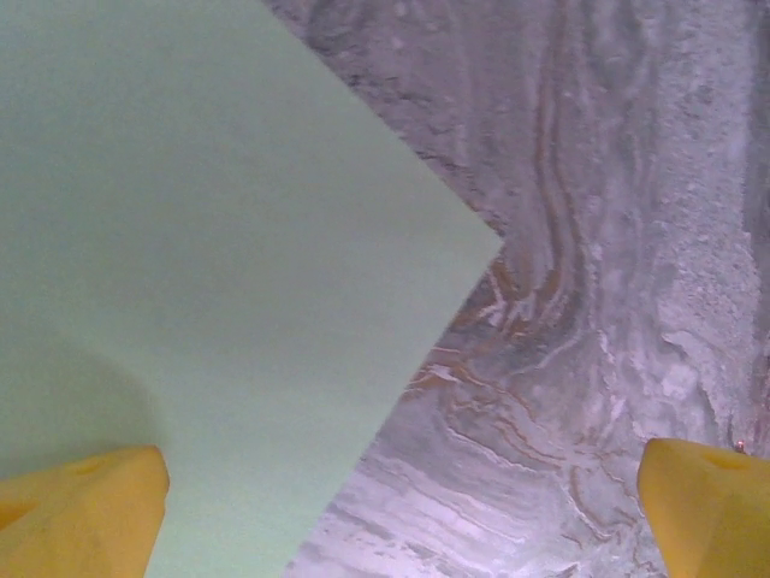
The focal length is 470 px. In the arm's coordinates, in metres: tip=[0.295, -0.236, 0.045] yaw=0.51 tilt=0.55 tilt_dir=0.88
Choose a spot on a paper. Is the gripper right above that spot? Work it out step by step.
Paper: pixel (236, 265)
Going straight down, the gripper lands at: (337, 403)
Offset right in the image ~ -0.021 m
Offset up in the image ~ 0.038 m
Image right, in the arm's axes = (cos(yaw), sin(yaw)) = (cos(0.51), sin(0.51)) = (0.873, 0.488)
Image up, in the arm's axes = (-sin(yaw), cos(yaw)) = (-0.488, 0.873)
Move = offset right * image right + offset up * image up = -0.021 * (0.873, 0.488) + 0.038 * (-0.488, 0.873) = (-0.037, 0.023) m
Goal = tip + move = (0.295, -0.236) + (-0.037, 0.023) = (0.258, -0.213) m
Length of the move = sqrt((-0.037)**2 + 0.023**2) = 0.044 m
Lined up (within 0.02 m)? 0.044 >= 0.02, so no
